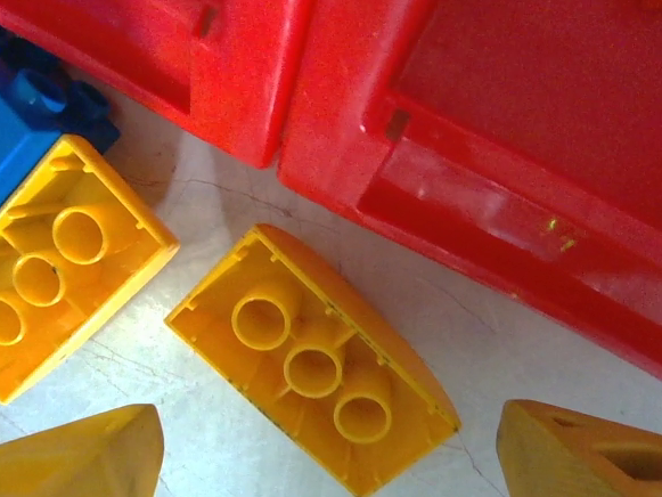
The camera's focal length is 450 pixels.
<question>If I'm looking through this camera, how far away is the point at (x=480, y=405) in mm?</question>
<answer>122</answer>
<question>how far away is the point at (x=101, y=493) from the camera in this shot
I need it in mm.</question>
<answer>69</answer>
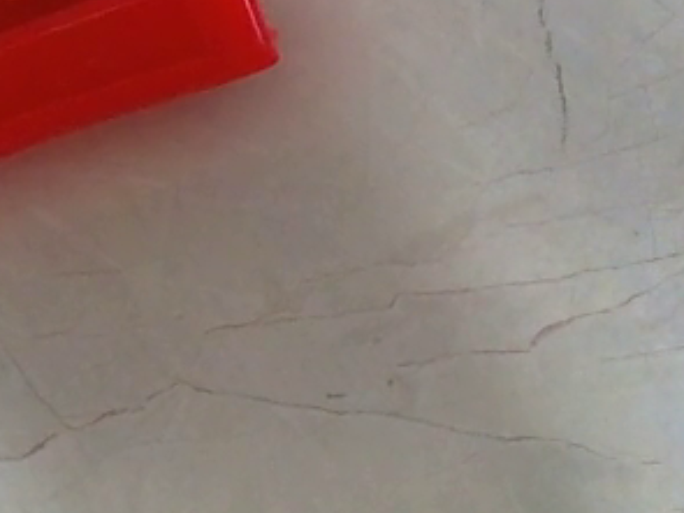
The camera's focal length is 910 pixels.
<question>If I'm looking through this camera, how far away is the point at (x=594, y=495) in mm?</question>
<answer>210</answer>
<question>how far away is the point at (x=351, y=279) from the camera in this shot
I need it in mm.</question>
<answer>234</answer>
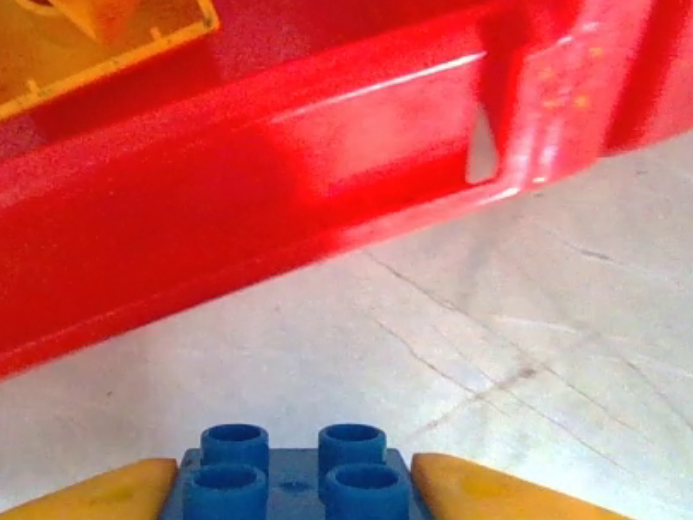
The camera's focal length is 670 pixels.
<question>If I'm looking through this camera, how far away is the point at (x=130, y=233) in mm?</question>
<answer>65</answer>
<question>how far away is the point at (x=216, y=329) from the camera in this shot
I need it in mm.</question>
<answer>109</answer>
